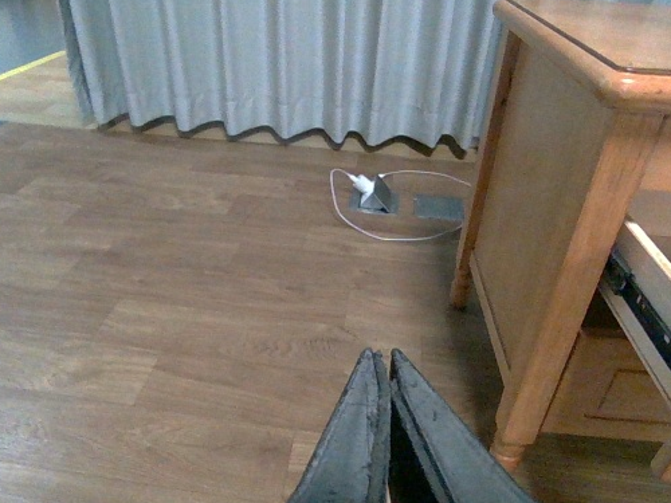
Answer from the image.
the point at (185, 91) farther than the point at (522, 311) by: 0.94 m.
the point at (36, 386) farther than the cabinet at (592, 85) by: 0.37 m.
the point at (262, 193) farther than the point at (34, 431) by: 0.63 m.
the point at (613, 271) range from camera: 0.47 m.
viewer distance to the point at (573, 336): 0.52 m.
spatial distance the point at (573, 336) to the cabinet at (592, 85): 0.24 m.
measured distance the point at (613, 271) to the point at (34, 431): 0.73 m.
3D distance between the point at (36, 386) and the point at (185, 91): 1.02 m.
